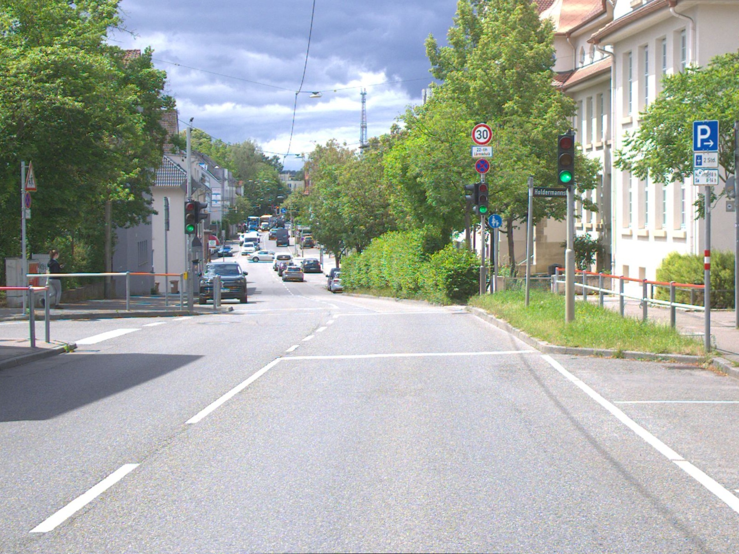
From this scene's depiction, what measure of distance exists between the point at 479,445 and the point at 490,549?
472 cm

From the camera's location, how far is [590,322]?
27.9 metres

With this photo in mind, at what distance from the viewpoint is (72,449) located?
13156mm

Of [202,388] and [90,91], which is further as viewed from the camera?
[90,91]

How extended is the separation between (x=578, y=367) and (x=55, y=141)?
26.8 meters

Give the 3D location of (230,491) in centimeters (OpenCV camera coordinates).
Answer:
(-93, 142, 1057)

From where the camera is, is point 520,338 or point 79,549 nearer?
point 79,549

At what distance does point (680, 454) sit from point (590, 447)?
0.83 m

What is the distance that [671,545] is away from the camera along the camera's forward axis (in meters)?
8.54

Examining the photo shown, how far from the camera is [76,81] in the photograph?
46.7 m

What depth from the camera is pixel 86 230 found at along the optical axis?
56690mm

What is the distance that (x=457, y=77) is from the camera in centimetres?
7610

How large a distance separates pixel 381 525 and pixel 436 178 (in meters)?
40.7

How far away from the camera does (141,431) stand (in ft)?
48.0

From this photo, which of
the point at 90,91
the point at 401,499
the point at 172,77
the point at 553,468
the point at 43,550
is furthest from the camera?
the point at 172,77

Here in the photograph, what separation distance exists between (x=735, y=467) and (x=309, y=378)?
388 inches

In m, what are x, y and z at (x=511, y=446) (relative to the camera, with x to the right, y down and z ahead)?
(1.19, 1.41, 13.28)

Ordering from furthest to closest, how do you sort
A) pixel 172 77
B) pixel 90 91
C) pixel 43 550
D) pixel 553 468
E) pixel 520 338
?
pixel 172 77 → pixel 90 91 → pixel 520 338 → pixel 553 468 → pixel 43 550

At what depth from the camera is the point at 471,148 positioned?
157ft

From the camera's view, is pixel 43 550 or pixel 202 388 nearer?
pixel 43 550

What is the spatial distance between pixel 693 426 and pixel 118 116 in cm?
3148

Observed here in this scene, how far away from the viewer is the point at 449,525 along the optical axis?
362 inches

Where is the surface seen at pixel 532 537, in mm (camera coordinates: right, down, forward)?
(904, 1435, 8790)
